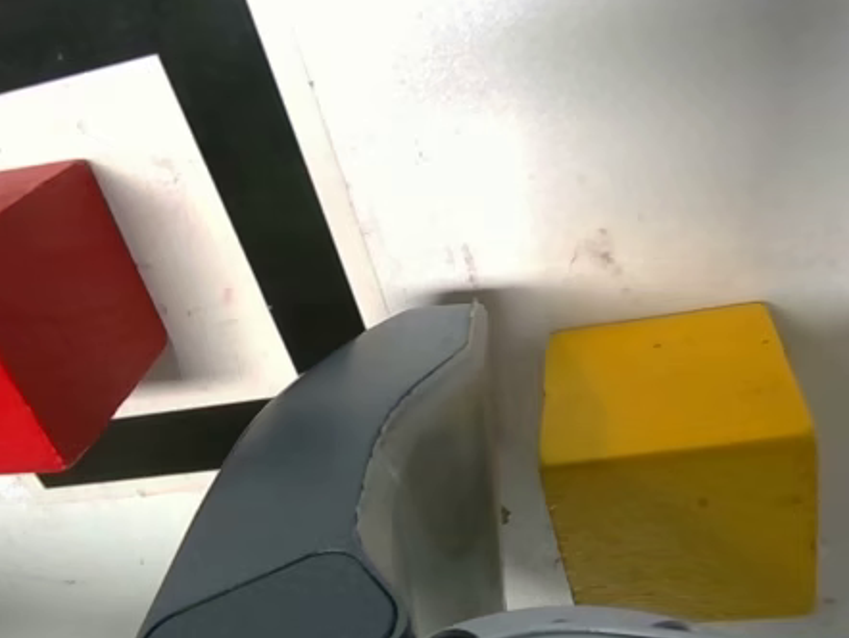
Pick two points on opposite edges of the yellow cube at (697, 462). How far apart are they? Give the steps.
Physical size ≈ 4.0 cm
Endpoints: (540, 462), (817, 462)
Size in pixels = 817 − 540 = 277 px
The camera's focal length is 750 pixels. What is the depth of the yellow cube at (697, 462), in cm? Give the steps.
Distance = focal length × physical size ÷ size in pixels = 750 × 4.0 ÷ 277 = 10.8 cm
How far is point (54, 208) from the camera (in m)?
0.13
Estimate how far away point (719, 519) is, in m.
0.11
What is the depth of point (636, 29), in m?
0.11
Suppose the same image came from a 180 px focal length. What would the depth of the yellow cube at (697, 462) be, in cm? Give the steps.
Distance = focal length × physical size ÷ size in pixels = 180 × 4.0 ÷ 277 = 2.6 cm
